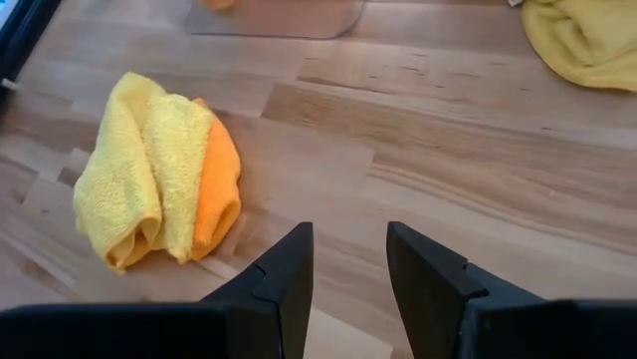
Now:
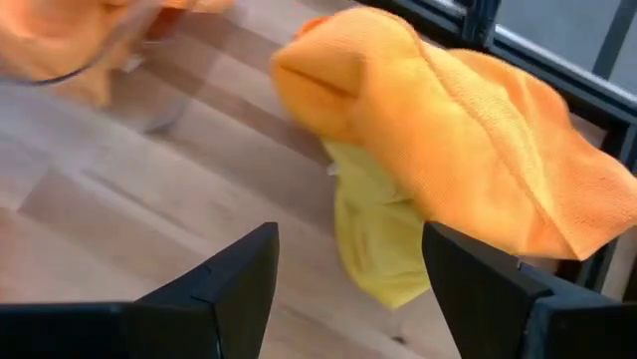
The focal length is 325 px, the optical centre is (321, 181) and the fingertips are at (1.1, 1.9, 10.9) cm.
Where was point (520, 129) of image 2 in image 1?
out of view
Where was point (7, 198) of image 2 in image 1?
[251, 110]
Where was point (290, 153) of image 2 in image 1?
[464, 6]
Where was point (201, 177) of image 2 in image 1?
[388, 52]
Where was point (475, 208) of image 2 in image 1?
out of view
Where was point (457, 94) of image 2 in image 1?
out of view
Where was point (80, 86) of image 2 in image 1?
out of view
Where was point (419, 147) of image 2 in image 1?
out of view
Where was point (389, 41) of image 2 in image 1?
out of view
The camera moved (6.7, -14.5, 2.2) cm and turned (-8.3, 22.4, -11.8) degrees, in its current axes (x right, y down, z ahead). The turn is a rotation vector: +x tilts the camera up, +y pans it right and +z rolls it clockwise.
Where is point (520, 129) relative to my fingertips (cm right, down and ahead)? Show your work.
In image 1: out of view, so can't triangulate
Depth ~ 19.7 cm
Right of the camera = (x - centre x) * depth / focal length = (520 - 321) * 19.7 / 325 = 12.1 cm
Down from the camera = (y - centre y) * depth / focal length = (129 - 181) * 19.7 / 325 = -3.2 cm
From the fingertips = (right, down, depth) - fingertips = (12.1, -3.2, 19.7) - (1.1, 1.9, 10.9) = (11.0, -5.1, 8.8) cm
Is that point where the fingertips would close? no
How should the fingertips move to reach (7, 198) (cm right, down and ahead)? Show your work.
In image 1: (251, 110)
Lens distortion: small
Without the rotation = (251, 110) rotated by (8.3, -22.4, 11.8) degrees = (117, 9)
Shift in y = 9 - 198 = -189 px
Pixels from centre = 9 - 181 = -172 px
Depth = (focal length * move down - pixels from centre * move ahead) / shift = (325 * (-14.5) - (-172) * 2.2) / (-189) = (-4712.5 - (-378.4)) / (-189) = -4334.1 / (-189) = 22.9 cm
Right of the camera ~ -22.4 cm
Down from the camera ~ 1.3 cm
From the fingertips = (right, down, depth) - fingertips = (-22.4, 1.3, 22.9) - (1.1, 1.9, 10.9) = (-23.5, -0.6, 12.0) cm
Is that point where the fingertips would close? no
